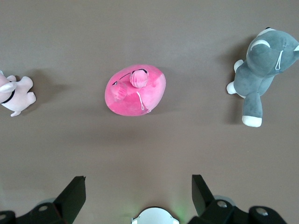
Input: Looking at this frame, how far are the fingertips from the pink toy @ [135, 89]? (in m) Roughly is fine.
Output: 0.32 m
